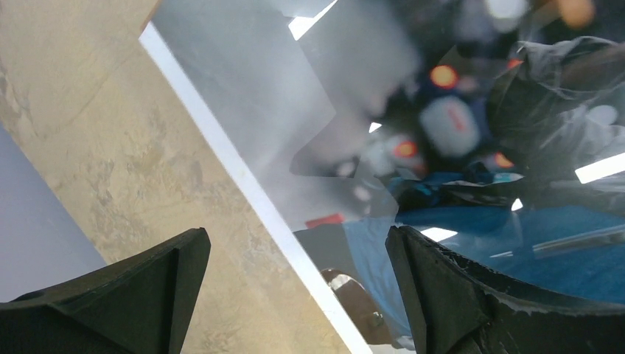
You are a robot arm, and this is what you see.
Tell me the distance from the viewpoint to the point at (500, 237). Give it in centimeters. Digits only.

14

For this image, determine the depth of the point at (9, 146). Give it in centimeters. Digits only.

32

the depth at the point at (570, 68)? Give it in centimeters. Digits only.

11

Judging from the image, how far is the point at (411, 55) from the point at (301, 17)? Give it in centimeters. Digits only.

5

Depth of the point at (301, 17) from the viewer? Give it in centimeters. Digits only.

14

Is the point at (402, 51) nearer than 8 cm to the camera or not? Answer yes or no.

no

